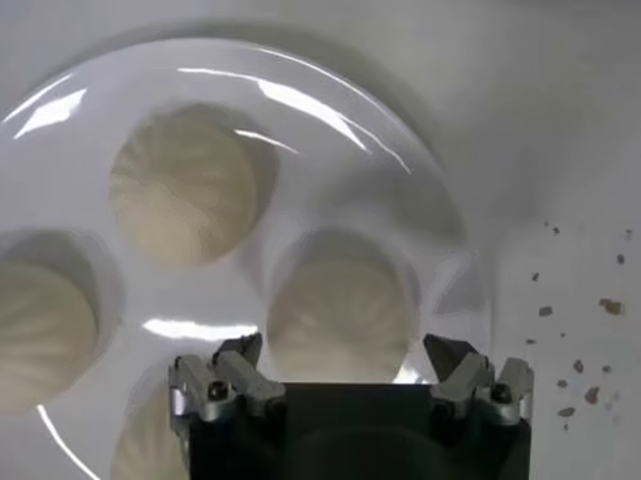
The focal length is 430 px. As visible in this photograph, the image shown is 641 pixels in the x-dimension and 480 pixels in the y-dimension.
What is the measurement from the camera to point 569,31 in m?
0.259

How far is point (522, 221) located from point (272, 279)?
15.7cm

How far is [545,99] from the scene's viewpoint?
0.851 feet

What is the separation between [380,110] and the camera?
9.14 inches

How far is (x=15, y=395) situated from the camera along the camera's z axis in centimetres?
20.6

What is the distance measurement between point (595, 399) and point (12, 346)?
1.081 feet

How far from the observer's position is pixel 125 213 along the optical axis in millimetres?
213

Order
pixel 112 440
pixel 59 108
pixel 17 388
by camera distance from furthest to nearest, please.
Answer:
pixel 112 440 → pixel 59 108 → pixel 17 388

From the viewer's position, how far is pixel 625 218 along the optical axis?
261mm

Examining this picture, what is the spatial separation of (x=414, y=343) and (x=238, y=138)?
0.158 m

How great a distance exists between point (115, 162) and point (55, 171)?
0.163 ft

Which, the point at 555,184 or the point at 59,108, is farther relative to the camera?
the point at 555,184

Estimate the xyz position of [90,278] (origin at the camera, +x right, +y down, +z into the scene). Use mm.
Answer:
(-135, 23, 250)

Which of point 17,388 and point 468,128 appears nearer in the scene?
point 17,388

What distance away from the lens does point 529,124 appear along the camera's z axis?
26.0cm

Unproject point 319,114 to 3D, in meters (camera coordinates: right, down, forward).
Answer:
(-0.001, -0.070, 0.238)

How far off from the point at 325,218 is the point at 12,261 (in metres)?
0.181

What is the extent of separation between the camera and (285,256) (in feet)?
0.834

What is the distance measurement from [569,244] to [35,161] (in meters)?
0.317

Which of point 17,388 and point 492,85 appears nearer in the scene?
point 17,388

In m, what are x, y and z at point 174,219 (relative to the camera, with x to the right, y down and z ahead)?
(-0.071, -0.010, 0.209)

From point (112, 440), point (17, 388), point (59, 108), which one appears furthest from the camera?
point (112, 440)

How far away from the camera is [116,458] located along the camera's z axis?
0.220 metres
